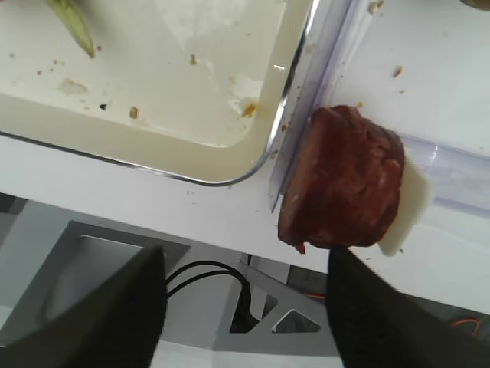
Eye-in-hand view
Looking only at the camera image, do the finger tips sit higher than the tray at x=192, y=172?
No.
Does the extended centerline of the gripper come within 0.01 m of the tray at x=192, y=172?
No.
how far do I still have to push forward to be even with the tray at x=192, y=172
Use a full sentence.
In the gripper's forward direction, the gap from the tips to the tray at x=192, y=172 measures 8.1 cm.
